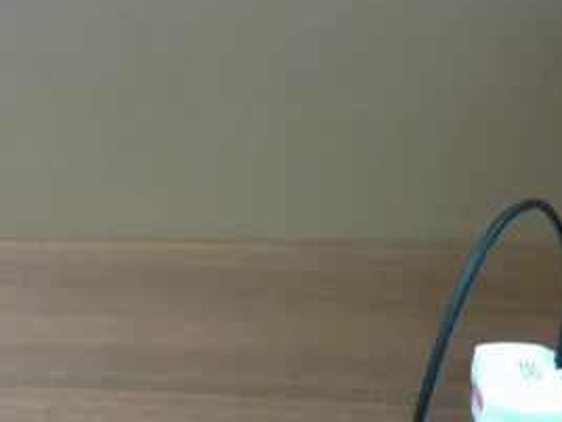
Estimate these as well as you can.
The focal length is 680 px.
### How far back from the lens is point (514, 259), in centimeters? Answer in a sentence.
The camera is separated from point (514, 259) by 60cm.

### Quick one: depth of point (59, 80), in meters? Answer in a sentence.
From the viewpoint of this photo, point (59, 80) is 0.59m away.

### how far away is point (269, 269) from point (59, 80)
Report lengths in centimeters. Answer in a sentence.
The actual distance between point (59, 80) and point (269, 269) is close to 24cm.

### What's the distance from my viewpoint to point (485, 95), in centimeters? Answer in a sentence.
The estimated depth of point (485, 95) from the camera is 59cm.

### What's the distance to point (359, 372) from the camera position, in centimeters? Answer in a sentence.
In camera coordinates, point (359, 372) has a depth of 44cm.

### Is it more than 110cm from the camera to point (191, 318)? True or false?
False

